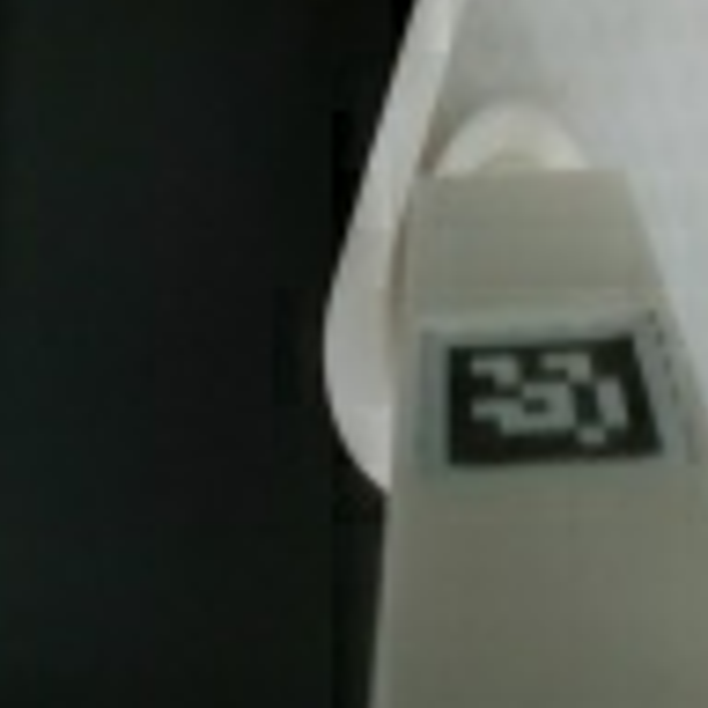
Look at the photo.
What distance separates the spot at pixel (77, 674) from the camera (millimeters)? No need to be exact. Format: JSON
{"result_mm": 232}
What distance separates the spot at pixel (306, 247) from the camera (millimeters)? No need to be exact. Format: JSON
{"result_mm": 220}
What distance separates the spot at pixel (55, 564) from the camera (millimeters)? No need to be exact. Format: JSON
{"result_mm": 231}
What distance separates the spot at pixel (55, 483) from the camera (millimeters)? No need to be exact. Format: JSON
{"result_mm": 229}
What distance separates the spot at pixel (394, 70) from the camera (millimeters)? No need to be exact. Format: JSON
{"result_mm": 214}
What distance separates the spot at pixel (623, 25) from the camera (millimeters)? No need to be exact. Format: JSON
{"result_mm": 208}
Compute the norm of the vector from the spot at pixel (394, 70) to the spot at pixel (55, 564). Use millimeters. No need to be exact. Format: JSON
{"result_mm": 83}
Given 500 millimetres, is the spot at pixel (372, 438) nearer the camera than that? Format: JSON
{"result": true}
